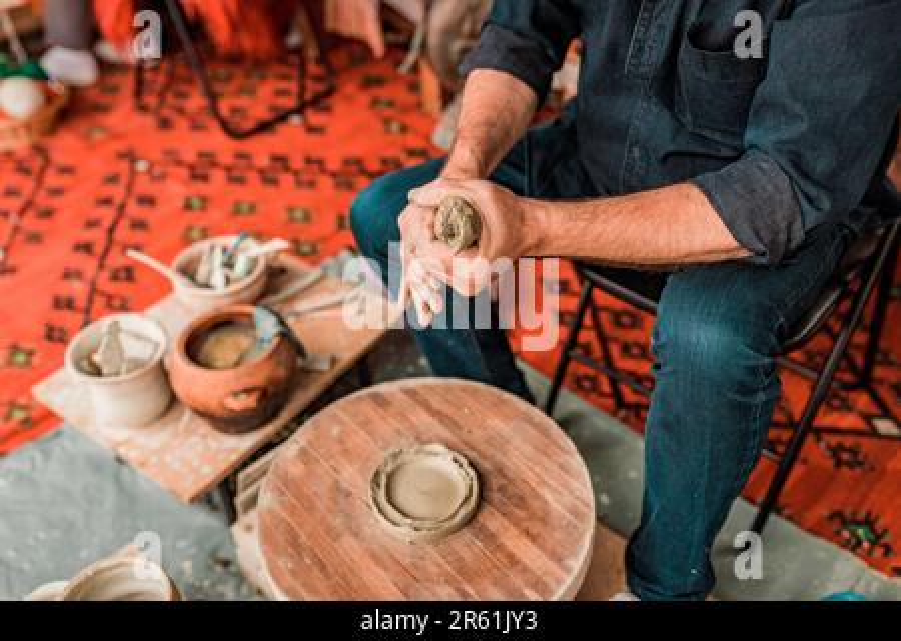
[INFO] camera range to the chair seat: 1.43m.
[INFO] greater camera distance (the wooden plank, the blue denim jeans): The wooden plank.
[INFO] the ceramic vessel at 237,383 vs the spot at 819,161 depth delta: 0.23m.
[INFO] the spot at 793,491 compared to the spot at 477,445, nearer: The spot at 477,445.
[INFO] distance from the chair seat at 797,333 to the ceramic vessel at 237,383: 0.66m.
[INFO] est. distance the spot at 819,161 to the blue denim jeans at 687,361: 0.25m.
